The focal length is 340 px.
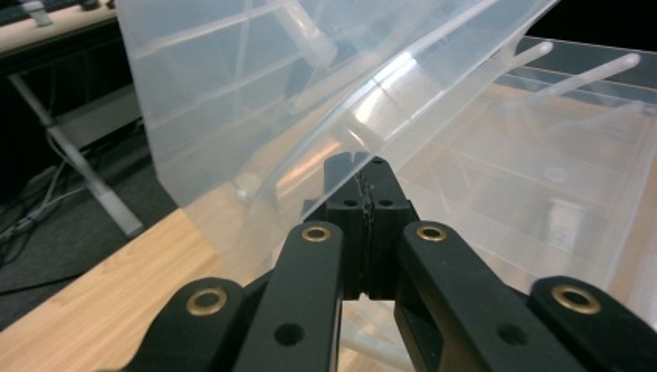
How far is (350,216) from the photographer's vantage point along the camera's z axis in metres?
0.089

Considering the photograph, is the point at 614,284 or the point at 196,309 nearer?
the point at 196,309

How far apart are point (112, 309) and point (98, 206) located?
1.386 meters

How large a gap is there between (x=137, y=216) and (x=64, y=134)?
41.5cm

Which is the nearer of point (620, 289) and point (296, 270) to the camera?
point (296, 270)

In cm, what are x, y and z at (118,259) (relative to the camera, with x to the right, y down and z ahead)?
(-23.8, 8.3, 37.8)

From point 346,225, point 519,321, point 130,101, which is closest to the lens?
point 519,321

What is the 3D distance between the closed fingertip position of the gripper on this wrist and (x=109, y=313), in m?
0.335

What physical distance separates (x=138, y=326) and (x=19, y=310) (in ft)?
3.971

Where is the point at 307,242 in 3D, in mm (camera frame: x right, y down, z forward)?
(-5, 13, 76)

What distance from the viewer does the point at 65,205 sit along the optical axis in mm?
1490

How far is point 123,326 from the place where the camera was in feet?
1.037

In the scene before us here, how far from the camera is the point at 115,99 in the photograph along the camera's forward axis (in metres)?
1.414

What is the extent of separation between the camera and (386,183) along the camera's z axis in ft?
0.335

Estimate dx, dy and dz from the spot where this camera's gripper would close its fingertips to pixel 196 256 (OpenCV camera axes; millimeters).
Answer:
(-156, 75, 257)

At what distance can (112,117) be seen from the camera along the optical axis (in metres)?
1.434

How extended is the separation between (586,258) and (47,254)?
65.51 inches

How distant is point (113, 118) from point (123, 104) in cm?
7.2

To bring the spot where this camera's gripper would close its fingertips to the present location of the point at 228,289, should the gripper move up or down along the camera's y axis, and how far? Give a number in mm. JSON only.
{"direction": "down", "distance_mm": 17}

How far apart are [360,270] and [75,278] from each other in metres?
1.472

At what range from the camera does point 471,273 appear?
65 millimetres

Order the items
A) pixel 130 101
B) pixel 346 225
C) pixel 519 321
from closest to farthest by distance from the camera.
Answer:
pixel 519 321, pixel 346 225, pixel 130 101

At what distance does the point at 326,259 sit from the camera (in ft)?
0.228

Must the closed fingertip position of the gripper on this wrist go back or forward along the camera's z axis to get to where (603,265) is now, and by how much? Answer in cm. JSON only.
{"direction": "forward", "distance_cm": 20.2}

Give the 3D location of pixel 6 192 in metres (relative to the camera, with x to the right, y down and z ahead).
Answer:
(-1.483, 0.031, 1.540)

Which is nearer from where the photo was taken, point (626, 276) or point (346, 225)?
point (346, 225)

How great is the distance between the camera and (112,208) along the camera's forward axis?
4.612 feet
